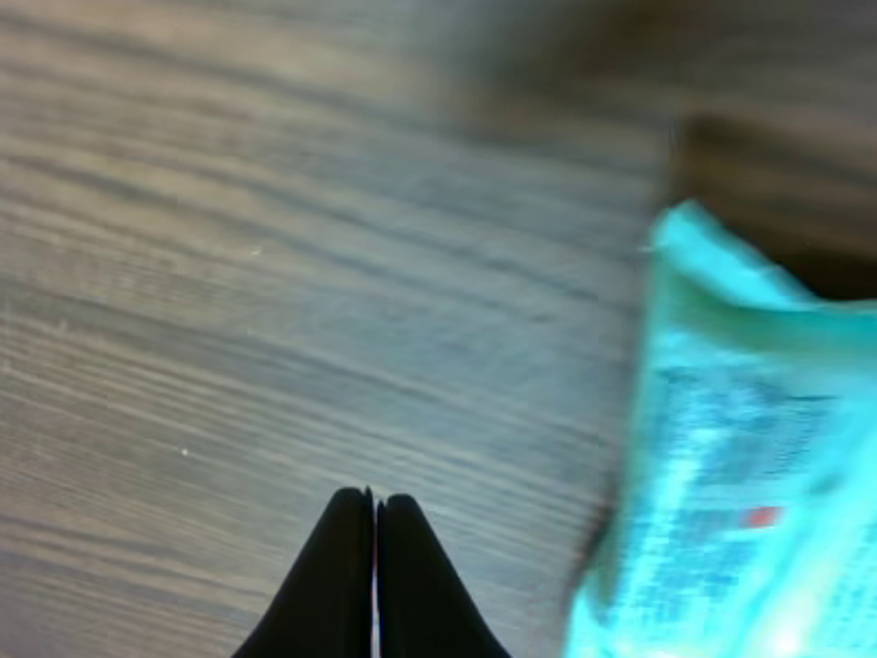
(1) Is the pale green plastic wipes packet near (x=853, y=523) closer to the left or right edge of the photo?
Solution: Right
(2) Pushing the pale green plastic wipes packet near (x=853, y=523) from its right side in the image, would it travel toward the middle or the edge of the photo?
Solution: The middle
